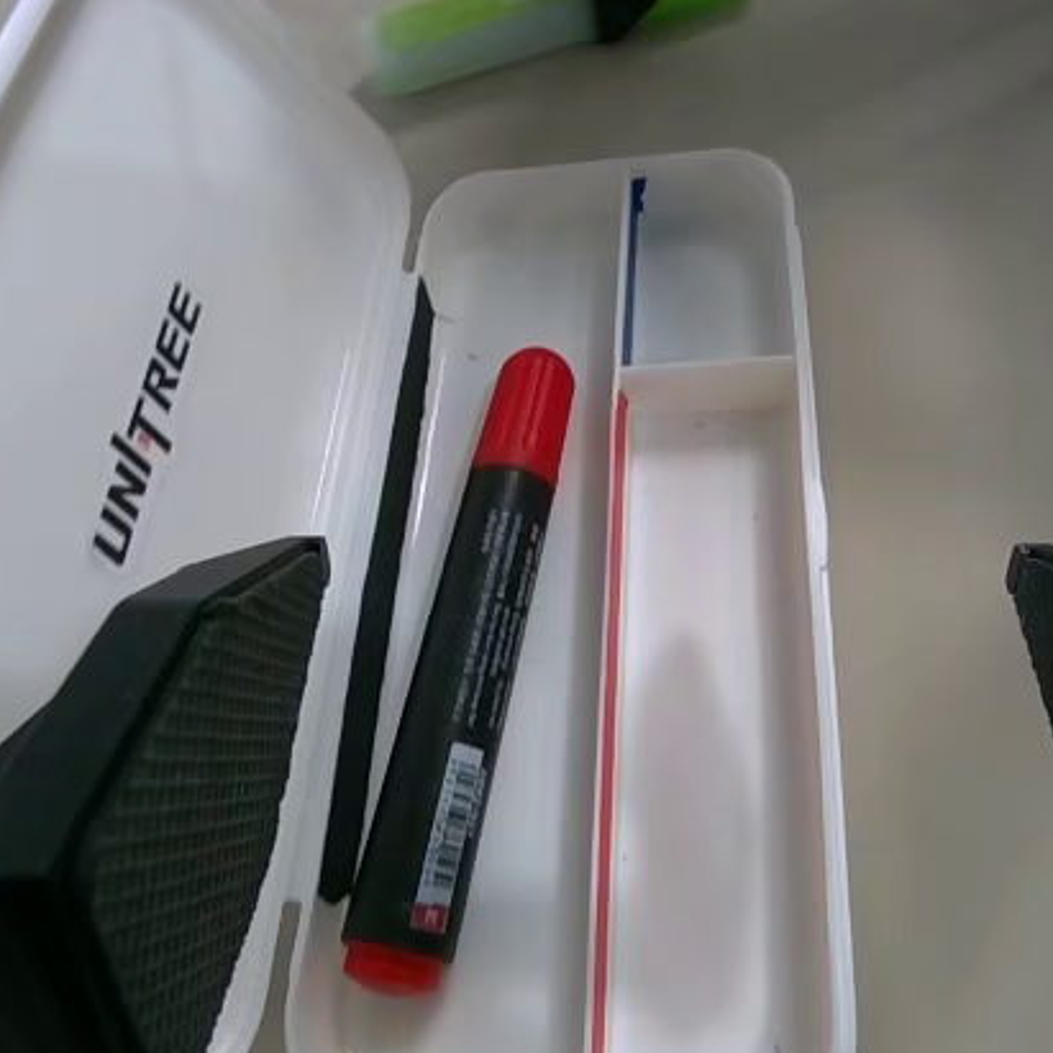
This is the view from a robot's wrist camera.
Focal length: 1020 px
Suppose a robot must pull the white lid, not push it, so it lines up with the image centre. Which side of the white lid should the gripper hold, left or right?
Right
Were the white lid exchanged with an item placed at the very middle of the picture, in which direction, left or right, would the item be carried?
Left
